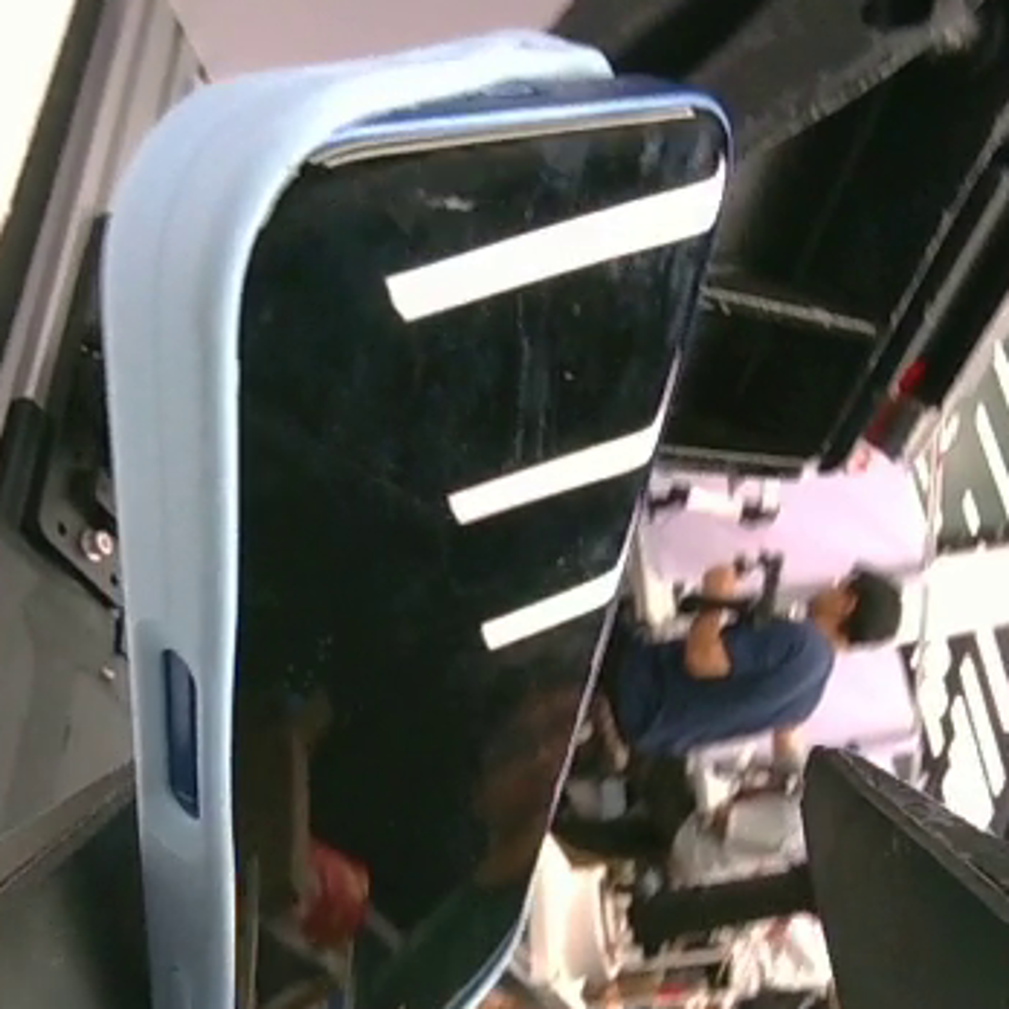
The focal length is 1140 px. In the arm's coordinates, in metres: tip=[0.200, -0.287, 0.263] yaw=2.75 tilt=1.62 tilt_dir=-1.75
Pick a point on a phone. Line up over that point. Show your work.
Phone: at (471, 271)
Spot straight below the gripper: left of the picture
Offset right in the picture ≈ -0.070 m (as if seen from straight overhead; perspective puts the point's pixel right of the landing spot)
Offset up in the picture ≈ -0.012 m
Picture right, in the arm's axes = (cos(yaw), sin(yaw)) = (cos(2.75), sin(2.75)) = (-0.924, 0.382)
Picture up, in the arm's axes = (-sin(yaw), cos(yaw)) = (-0.382, -0.924)
Move = offset right * picture right + offset up * picture up = -0.070 * (-0.924, 0.382) + (-0.012) * (-0.382, -0.924) = (0.069, -0.016) m
Target = tip + move = (0.200, -0.287) + (0.069, -0.016) = (0.269, -0.303) m
Length of the move = sqrt(0.069^2 + (-0.016)^2) = 0.071 m
Lined up to begin with (within 0.02 m)? 0.071 >= 0.02, so no
